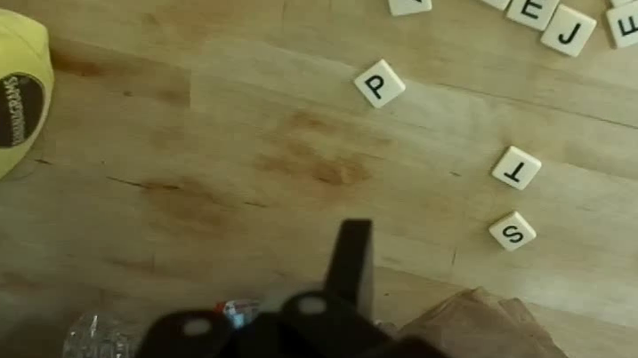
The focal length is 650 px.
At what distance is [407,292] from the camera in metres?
0.379

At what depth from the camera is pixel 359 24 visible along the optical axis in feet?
0.994

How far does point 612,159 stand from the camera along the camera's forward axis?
0.999 feet

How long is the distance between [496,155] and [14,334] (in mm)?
350

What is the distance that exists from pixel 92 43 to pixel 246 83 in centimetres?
7.9

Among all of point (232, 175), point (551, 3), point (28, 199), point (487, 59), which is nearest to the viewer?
point (551, 3)

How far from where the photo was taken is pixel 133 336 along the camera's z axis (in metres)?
0.444

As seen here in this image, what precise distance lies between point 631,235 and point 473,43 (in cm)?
13.4

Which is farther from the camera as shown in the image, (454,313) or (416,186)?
(454,313)

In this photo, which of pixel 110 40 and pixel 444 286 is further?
pixel 444 286

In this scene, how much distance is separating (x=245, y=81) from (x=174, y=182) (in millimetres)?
79

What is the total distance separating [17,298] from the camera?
456mm

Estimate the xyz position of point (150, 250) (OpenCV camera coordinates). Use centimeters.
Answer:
(-9.8, 4.2, 40.8)

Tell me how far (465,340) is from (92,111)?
9.57 inches

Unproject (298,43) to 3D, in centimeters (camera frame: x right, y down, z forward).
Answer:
(-0.9, -6.5, 31.6)

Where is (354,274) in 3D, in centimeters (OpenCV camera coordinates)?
(0.7, 1.9, 13.0)

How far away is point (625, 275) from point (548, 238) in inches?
1.94

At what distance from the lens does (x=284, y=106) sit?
335 millimetres

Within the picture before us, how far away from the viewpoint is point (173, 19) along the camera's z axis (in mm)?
326

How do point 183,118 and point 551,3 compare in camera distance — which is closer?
point 551,3

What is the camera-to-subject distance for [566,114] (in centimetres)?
29.9

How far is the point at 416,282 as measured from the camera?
37.3 centimetres

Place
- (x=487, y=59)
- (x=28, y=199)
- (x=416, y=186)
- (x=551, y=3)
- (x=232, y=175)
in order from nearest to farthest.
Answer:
(x=551, y=3), (x=487, y=59), (x=416, y=186), (x=232, y=175), (x=28, y=199)
